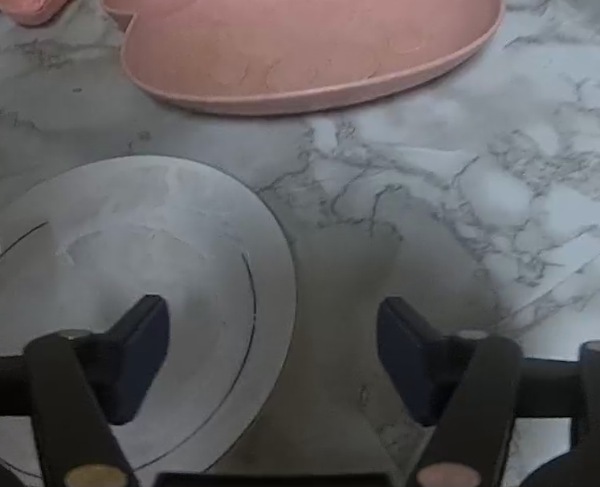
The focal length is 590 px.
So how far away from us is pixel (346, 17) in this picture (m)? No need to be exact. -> 0.32 m.
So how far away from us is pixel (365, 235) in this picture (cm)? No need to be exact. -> 23 cm.
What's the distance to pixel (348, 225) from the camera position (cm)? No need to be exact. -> 23 cm.
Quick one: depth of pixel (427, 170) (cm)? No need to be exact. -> 25 cm.
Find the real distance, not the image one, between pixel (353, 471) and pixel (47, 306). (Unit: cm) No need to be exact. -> 14 cm.
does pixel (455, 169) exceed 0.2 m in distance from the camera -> Yes.
